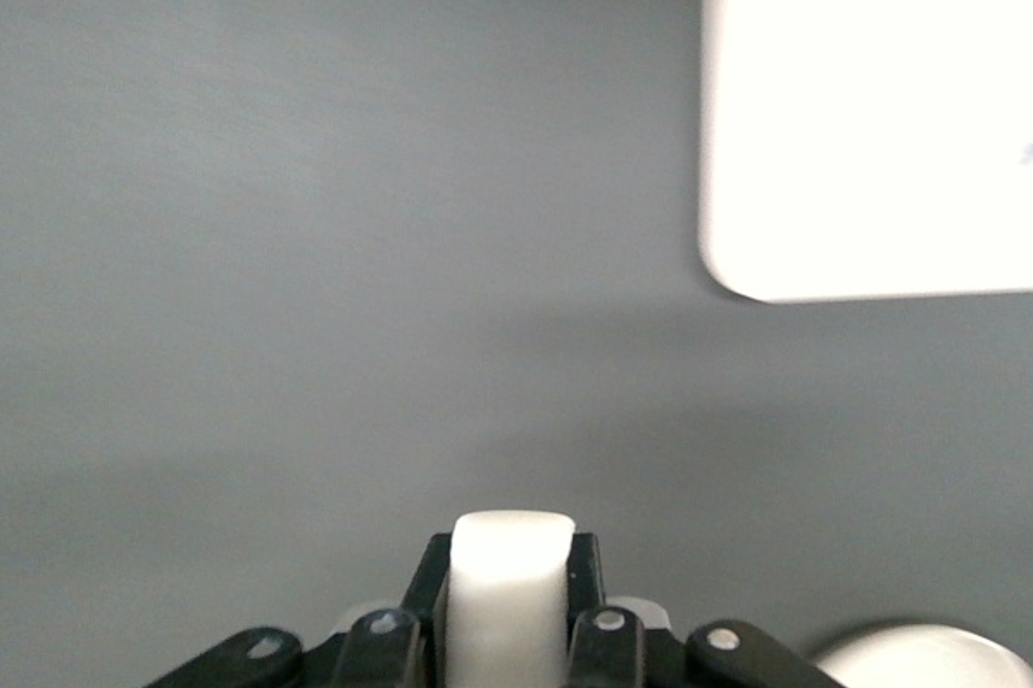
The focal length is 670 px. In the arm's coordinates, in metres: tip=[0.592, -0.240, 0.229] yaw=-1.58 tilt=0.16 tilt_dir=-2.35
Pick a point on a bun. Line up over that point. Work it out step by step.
Bun: pixel (513, 590)
Where the gripper would land: (515, 601)
Gap right in the image ~ -0.001 m
Gap up in the image ~ 0.021 m
Image right, in the arm's axes = (cos(yaw), sin(yaw)) = (cos(-1.58), sin(-1.58)) = (-0.009, -1.000)
Image up, in the arm's axes = (-sin(yaw), cos(yaw)) = (1.000, -0.009)
Move = gap right * image right + gap up * image up = -0.001 * (-0.009, -1.000) + 0.021 * (1.000, -0.009) = (0.021, 0.001) m
New position = tip + move = (0.592, -0.240) + (0.021, 0.001) = (0.613, -0.239) m
Length of the move = sqrt(0.021**2 + 0.001**2) = 0.021 m
Lined up before the move (within 0.02 m)? 0.021 >= 0.02, so no
